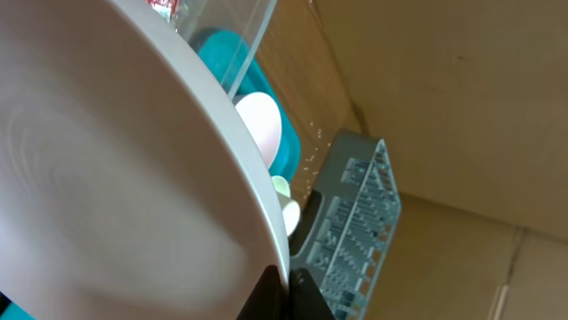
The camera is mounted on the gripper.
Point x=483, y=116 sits 62 cm from the camera.
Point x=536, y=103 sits 53 cm from the camera.
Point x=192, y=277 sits 13 cm from the camera.
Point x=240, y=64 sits 30 cm from the camera.
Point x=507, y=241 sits 110 cm from the camera.
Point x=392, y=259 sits 122 cm from the camera.
